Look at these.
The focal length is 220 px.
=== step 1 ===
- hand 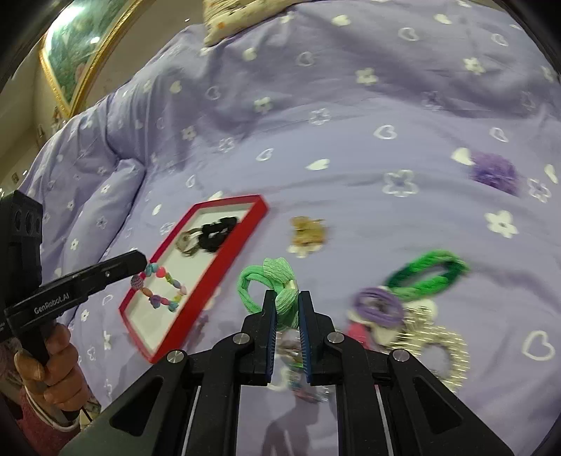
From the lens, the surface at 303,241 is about 9.7 inches away.
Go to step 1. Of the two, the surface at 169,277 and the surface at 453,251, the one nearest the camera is the surface at 453,251.
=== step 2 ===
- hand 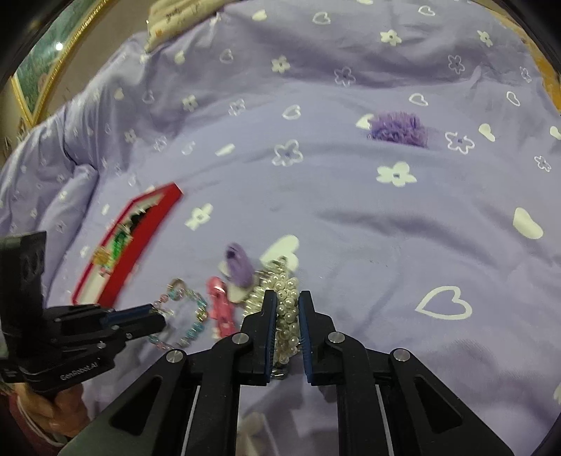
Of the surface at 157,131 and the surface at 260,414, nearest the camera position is the surface at 260,414.
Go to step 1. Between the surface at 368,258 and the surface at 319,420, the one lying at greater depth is the surface at 368,258.
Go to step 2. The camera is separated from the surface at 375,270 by 5.8 inches.
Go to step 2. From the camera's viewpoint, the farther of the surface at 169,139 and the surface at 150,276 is the surface at 169,139.
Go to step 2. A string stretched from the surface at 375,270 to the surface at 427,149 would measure 6.3 inches.
